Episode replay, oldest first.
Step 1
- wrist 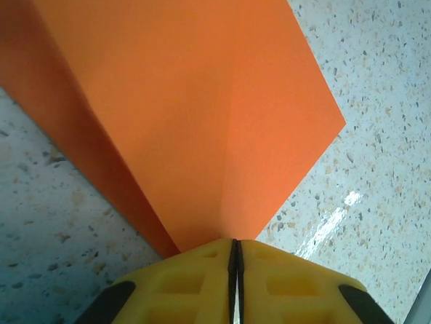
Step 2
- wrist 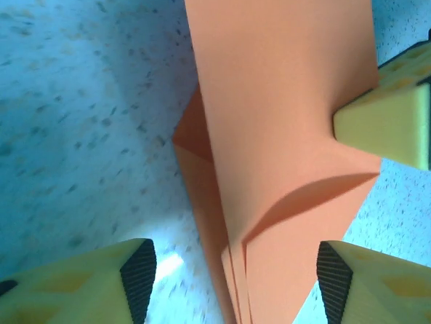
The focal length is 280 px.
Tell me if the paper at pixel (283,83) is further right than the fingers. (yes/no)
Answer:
yes
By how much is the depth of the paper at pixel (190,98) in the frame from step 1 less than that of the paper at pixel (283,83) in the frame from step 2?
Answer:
22 millimetres
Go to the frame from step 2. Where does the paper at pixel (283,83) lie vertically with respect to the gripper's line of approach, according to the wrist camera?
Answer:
up 47 millimetres
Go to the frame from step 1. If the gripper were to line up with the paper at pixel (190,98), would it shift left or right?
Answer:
left
